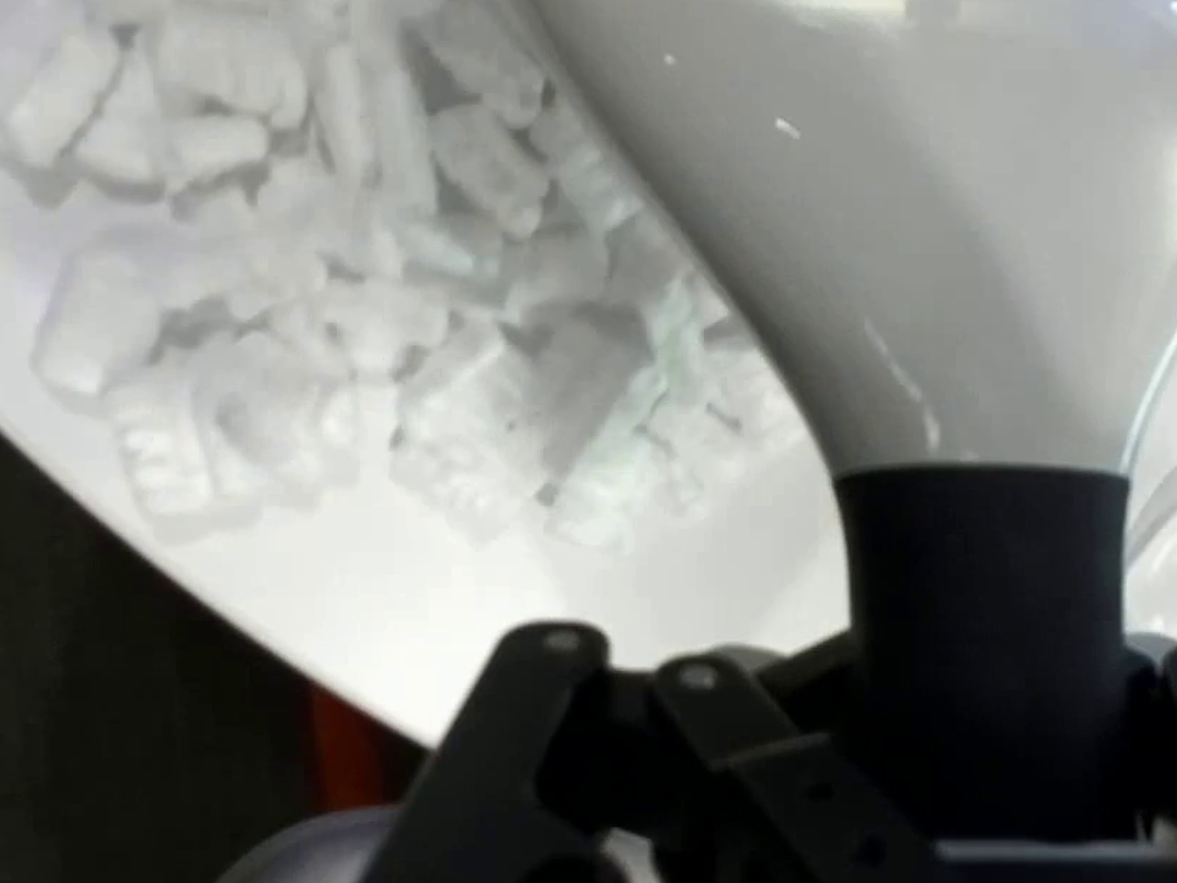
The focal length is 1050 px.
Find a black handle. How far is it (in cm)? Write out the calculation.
Position in the image: (984, 624)
Edges: (863, 656), (1128, 650)
Apparent size = sqrt((1128 - 863)^2 + (656 - 650)^2) = 265 px
Actual size ≈ 3.3 cm
Depth = focal length * actual size / apparent size = 1050 * 3.3 / 265 = 13.1 cm
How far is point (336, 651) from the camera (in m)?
0.26
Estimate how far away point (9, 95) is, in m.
0.20
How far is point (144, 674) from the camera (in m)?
0.98
